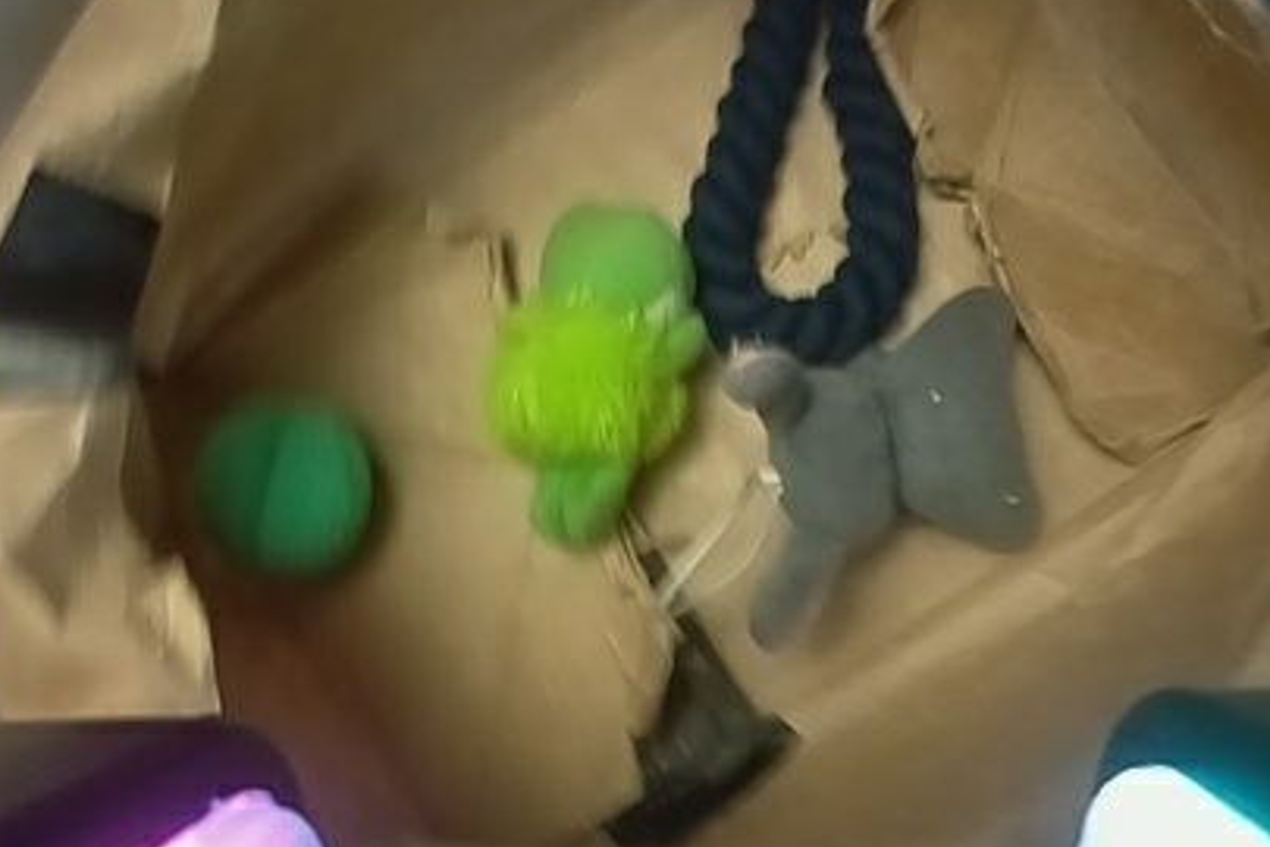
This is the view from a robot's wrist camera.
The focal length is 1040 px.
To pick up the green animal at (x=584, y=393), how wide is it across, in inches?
1.8 inches

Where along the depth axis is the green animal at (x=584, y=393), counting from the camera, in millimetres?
228 millimetres

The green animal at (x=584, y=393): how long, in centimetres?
7.8 centimetres

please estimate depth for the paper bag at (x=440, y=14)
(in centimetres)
25.5 centimetres

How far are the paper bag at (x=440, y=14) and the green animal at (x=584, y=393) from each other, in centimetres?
10.6 centimetres

